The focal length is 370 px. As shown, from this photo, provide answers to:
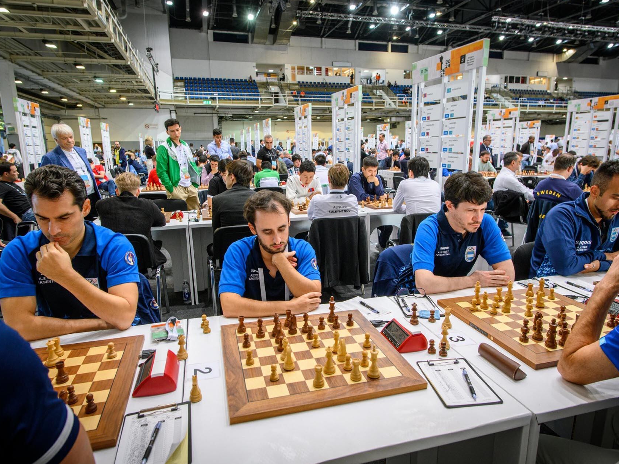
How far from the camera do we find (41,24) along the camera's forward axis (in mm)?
7980

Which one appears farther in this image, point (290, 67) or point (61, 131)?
point (290, 67)

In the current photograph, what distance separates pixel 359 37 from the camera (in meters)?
23.9

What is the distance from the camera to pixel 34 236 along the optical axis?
70.8 inches

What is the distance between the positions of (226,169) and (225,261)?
289 centimetres

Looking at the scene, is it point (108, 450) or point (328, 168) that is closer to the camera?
point (108, 450)

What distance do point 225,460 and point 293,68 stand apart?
82.8 feet

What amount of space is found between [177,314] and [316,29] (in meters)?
22.9

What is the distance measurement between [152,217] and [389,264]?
255 cm

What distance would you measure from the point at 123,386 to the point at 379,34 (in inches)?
1039

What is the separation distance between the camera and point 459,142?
5.05 metres

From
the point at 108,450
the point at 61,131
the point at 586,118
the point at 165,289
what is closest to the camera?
the point at 108,450

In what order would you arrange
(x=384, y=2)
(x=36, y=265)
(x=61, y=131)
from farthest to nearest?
(x=384, y=2)
(x=61, y=131)
(x=36, y=265)

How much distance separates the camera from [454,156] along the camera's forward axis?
519cm

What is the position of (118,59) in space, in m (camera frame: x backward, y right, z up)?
(-11.48, -5.83, 5.27)

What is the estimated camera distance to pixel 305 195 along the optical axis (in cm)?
610

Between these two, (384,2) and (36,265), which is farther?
(384,2)

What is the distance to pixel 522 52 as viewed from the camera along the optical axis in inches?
1017

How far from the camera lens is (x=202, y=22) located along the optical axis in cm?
2117

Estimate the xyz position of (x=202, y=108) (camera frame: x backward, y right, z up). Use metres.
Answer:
(-21.90, -6.25, 7.24)

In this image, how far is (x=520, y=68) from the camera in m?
25.9

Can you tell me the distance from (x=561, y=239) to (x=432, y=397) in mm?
1834

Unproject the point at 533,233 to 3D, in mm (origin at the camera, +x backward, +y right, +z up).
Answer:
(-3787, 2322, -14)
